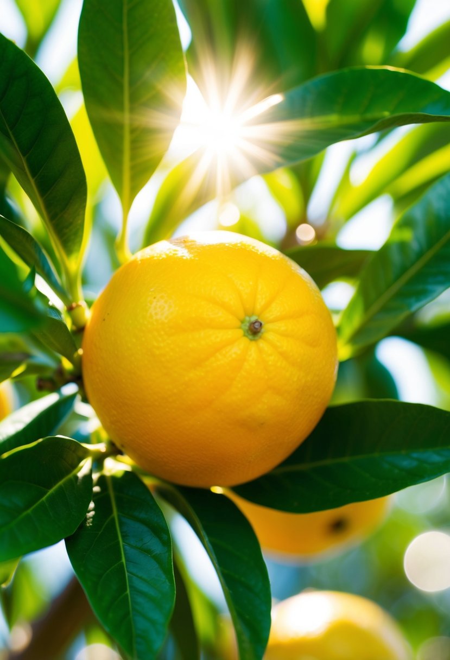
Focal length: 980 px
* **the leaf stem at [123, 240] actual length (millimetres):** 19
